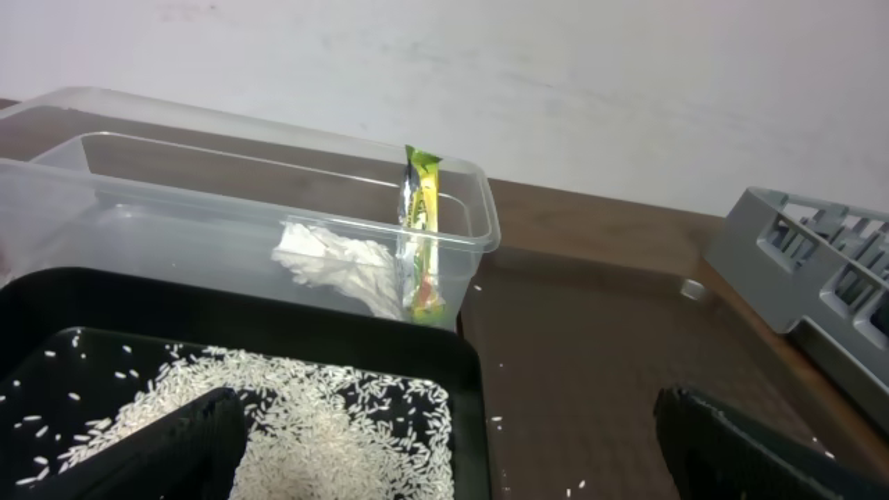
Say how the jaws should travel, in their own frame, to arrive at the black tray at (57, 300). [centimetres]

23 cm to the left, then 7 cm down, then 15 cm forward.

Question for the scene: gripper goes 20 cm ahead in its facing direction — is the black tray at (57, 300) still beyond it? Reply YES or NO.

NO.

